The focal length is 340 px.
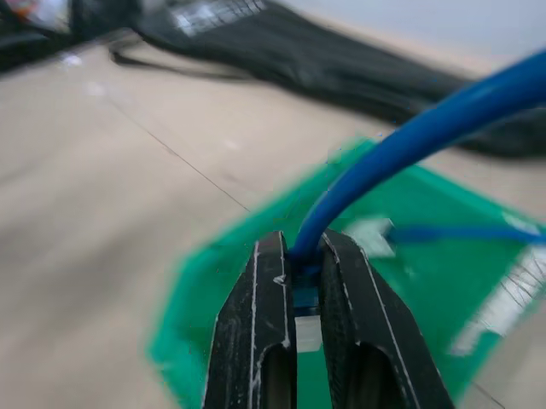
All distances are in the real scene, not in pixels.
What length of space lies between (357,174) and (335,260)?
2.2cm

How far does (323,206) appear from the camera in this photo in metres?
0.068

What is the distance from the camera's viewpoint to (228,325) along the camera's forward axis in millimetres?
63

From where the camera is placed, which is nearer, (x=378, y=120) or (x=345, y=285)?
(x=345, y=285)

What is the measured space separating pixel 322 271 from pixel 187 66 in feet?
1.590

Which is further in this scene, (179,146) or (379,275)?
(179,146)

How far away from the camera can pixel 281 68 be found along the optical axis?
408 mm

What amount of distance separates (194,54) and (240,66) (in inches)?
3.23

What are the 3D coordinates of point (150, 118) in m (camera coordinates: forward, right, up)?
(0.419, -0.148, 0.108)

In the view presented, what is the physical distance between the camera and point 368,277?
0.230ft

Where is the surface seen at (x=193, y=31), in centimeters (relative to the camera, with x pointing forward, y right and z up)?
(49.7, -11.3, 25.8)

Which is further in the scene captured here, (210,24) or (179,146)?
(210,24)

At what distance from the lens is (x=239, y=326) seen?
0.201ft

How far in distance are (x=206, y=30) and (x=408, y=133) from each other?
0.514m

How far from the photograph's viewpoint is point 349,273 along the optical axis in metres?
0.070

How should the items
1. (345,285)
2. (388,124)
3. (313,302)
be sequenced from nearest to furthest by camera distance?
1. (345,285)
2. (313,302)
3. (388,124)

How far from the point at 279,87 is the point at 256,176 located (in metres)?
0.163

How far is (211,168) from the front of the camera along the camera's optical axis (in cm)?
34.2

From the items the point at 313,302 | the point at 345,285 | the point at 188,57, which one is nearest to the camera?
the point at 345,285

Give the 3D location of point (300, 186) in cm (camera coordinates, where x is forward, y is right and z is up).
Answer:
(19.7, 1.8, 1.1)

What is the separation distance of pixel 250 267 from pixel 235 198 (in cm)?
23.5

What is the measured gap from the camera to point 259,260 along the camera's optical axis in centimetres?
7.7

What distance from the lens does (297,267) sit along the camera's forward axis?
0.275 ft
